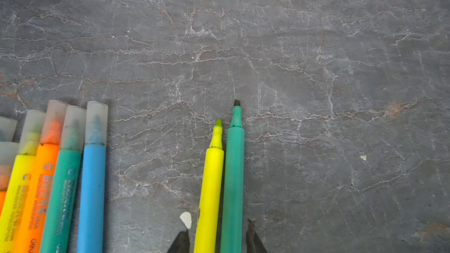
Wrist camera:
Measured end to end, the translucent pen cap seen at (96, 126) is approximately 35 millimetres.
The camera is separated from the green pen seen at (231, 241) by 127 millimetres.
